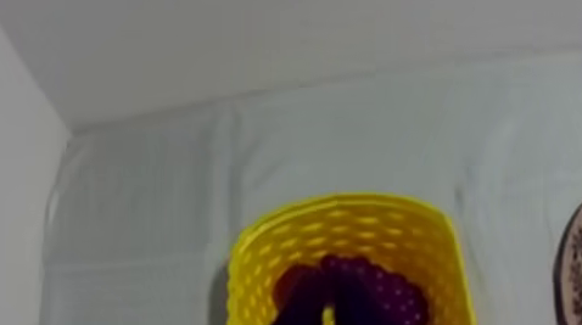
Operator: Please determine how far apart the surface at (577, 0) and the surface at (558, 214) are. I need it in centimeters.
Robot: 32.8 cm
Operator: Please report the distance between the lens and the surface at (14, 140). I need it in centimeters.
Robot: 52.4 cm
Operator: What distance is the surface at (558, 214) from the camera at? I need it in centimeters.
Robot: 46.3 cm
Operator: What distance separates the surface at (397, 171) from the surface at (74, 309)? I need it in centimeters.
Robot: 42.5 cm
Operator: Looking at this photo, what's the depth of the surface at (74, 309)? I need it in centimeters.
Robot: 51.2 cm
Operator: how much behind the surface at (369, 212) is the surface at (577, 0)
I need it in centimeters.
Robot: 13.4 cm
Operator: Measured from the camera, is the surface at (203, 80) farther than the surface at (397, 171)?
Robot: Yes
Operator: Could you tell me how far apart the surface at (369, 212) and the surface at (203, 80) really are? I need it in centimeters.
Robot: 32.7 cm
